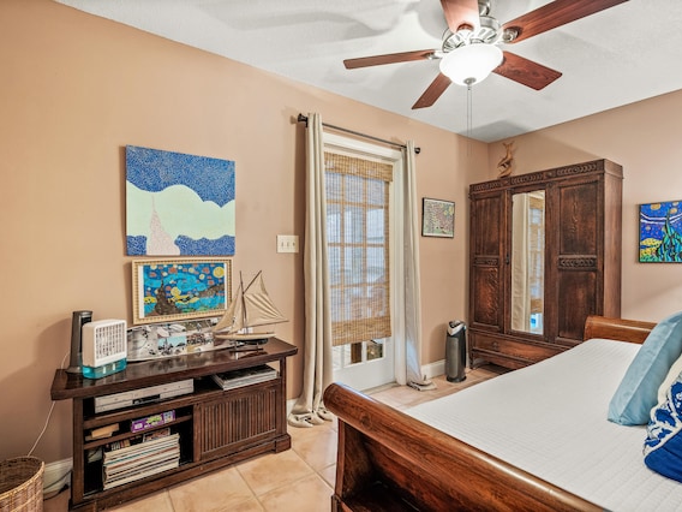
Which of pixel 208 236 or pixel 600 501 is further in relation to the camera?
pixel 208 236

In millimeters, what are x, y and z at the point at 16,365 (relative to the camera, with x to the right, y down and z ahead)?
(-1658, 560, 1708)

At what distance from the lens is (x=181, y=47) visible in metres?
2.17

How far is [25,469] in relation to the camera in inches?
60.7

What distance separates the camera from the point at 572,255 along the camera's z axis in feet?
9.67

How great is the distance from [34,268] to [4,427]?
0.80 m

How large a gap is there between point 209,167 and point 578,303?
3.08 meters

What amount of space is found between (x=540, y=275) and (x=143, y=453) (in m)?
3.27

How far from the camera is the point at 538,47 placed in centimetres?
223

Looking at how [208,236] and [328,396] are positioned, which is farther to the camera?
[208,236]

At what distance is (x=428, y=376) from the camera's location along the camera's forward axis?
3464mm

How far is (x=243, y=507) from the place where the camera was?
5.42 feet

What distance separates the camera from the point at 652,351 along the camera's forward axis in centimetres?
117

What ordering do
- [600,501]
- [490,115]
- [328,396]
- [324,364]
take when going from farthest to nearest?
[490,115]
[324,364]
[328,396]
[600,501]

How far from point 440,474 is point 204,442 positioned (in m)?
1.50

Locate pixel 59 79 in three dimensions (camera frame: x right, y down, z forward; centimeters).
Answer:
(-152, -95, 181)

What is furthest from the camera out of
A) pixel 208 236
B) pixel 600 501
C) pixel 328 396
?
pixel 208 236

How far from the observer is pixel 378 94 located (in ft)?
9.36

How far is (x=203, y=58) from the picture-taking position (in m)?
2.24

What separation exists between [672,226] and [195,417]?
3.69m

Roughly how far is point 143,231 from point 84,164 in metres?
0.46

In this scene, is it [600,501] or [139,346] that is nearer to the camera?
[600,501]

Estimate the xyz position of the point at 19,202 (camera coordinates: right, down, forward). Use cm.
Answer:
(-164, -27, 171)
